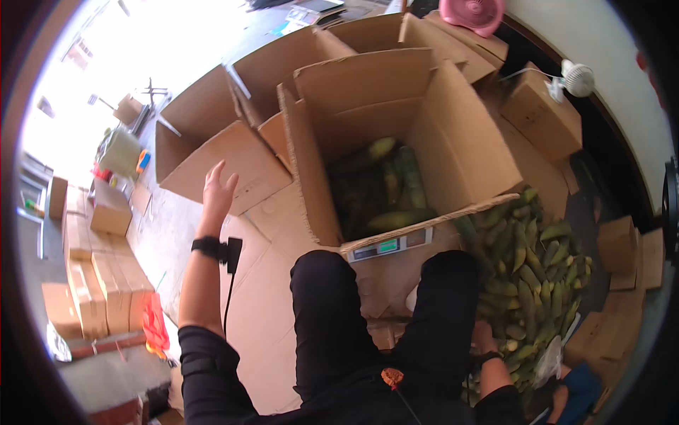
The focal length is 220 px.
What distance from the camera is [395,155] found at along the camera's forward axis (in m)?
0.717

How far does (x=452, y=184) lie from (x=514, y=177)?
0.758 ft

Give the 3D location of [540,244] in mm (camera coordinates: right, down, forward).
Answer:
(913, 154, 741)

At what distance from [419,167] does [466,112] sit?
348 millimetres

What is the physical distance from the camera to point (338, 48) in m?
0.489

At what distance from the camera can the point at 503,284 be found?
2.382 ft

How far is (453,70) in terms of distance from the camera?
1.141ft

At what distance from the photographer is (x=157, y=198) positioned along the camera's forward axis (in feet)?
3.374

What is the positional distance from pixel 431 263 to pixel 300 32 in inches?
30.88

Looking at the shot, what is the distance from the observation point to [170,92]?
1.224 metres

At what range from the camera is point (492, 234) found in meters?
0.806

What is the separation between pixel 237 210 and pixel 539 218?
4.982ft

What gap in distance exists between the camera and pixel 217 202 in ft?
1.132

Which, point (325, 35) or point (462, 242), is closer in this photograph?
point (325, 35)

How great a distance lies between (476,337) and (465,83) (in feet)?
2.022

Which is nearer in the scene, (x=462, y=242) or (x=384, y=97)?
(x=384, y=97)

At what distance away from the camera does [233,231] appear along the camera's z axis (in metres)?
0.897

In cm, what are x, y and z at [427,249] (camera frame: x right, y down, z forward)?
(31.1, 14.9, 83.4)

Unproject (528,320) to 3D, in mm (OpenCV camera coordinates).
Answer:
(798, 485, 634)

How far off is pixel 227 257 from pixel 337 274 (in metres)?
0.220
